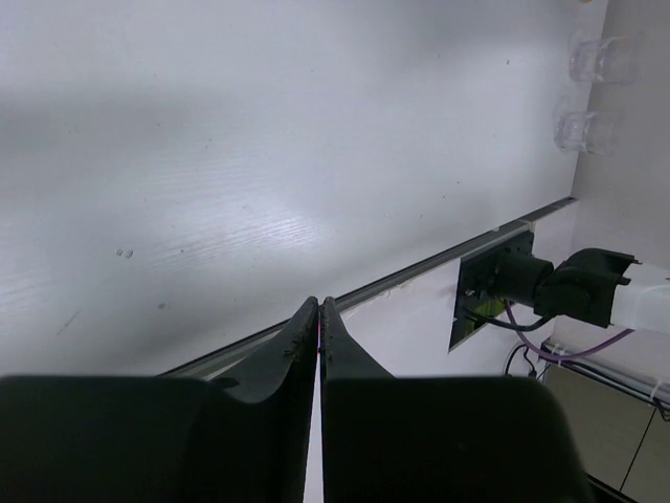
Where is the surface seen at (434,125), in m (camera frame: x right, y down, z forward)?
(0.094, -0.122, 0.384)

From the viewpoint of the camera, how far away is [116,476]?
0.029 m

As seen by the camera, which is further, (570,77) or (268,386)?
(570,77)

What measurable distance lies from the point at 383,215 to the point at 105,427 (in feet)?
1.132

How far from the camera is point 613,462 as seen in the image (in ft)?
8.844

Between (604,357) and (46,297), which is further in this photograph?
(604,357)

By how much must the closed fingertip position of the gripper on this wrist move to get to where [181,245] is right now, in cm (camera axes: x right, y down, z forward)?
(-8.5, -2.2, 9.4)

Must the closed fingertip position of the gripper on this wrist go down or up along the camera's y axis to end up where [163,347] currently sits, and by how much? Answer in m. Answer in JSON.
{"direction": "down", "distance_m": 0.040}

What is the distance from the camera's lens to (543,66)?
50.6 cm

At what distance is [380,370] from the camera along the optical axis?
0.269ft

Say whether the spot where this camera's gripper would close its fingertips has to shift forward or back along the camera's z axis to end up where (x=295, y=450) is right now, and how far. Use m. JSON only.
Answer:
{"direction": "back", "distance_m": 0.087}

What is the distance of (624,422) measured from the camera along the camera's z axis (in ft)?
9.595

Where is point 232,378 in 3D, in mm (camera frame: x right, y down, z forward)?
(-19, 23, 75)

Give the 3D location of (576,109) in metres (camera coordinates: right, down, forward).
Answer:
(0.363, -0.219, 0.612)

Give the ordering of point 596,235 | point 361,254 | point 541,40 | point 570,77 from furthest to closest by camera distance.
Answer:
point 596,235 > point 570,77 > point 541,40 > point 361,254

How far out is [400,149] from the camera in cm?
36.0

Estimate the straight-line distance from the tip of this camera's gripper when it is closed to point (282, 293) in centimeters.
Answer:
16.4

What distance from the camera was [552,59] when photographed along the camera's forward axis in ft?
1.694

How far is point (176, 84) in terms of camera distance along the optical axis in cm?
21.8

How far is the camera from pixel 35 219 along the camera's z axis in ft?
0.624

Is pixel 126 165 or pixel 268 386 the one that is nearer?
pixel 268 386

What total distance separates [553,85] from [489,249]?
24.1 cm

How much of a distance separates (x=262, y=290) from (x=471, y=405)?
0.270 metres

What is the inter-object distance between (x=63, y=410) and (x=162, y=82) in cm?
21.9

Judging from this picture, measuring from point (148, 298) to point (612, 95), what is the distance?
2.399 ft

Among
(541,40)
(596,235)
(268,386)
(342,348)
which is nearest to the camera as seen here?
(268,386)

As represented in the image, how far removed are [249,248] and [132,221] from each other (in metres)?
0.078
